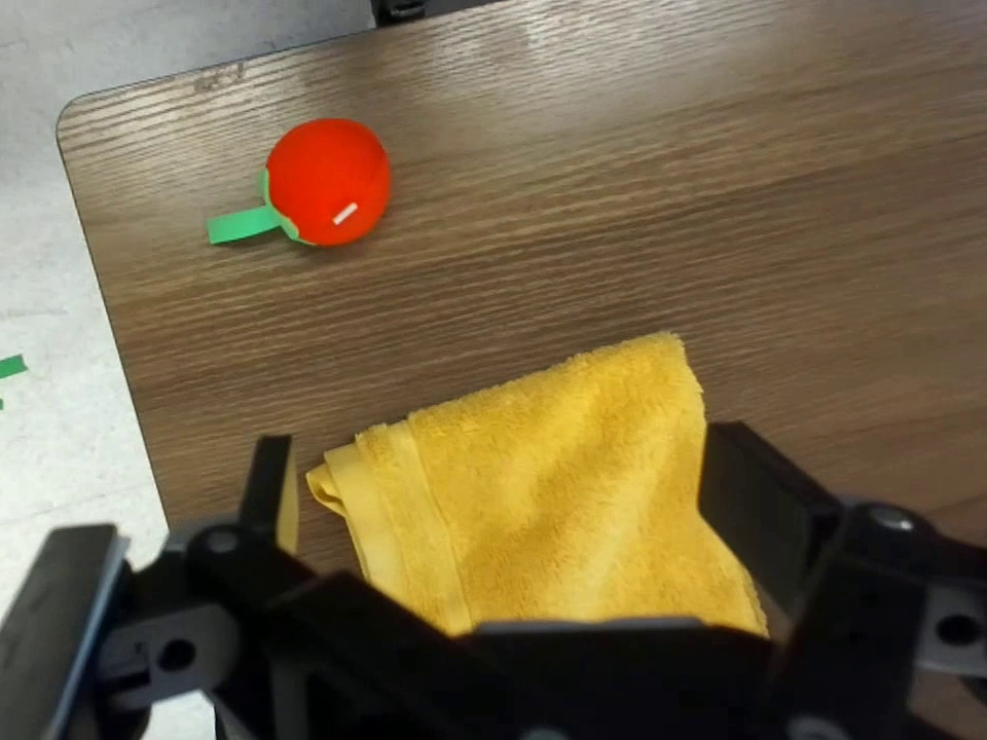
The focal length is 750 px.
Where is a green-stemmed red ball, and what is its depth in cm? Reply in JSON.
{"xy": [332, 181], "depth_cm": 28.9}
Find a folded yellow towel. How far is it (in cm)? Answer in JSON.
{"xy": [547, 505], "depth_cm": 34.2}
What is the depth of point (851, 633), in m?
0.08
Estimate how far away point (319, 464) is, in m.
0.35
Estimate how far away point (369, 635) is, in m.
0.09
